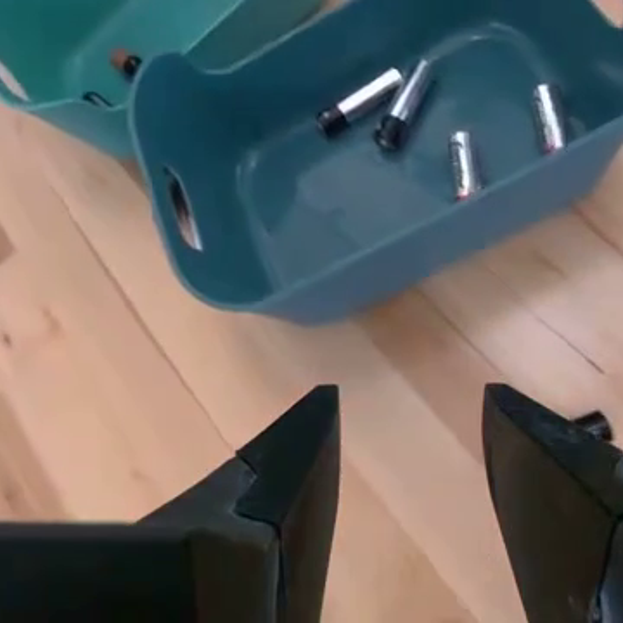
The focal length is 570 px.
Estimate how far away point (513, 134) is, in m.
0.28
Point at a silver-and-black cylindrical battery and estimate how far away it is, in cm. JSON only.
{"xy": [340, 115], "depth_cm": 29.7}
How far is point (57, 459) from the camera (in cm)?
30.5
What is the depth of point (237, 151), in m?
0.31
